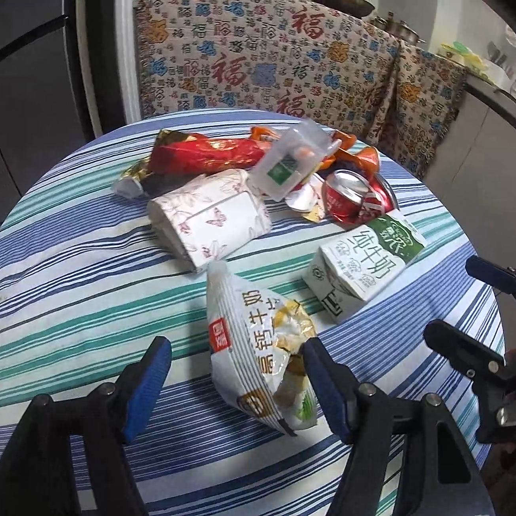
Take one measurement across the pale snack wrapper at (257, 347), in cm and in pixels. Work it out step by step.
Physical size: about 4.3 cm
Endpoints: (211, 348), (299, 347)
Size in pixels = sqrt((299 - 211)^2 + (348 - 347)^2) = 88 px
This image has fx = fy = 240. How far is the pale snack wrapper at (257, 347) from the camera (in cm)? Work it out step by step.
Distance = focal length * physical size / size in pixels = 240 * 4.3 / 88 = 11.7 cm
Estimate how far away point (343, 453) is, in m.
0.11
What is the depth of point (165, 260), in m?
0.18
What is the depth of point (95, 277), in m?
0.17
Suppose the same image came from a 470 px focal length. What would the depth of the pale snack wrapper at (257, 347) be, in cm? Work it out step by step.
Distance = focal length * physical size / size in pixels = 470 * 4.3 / 88 = 23.0 cm
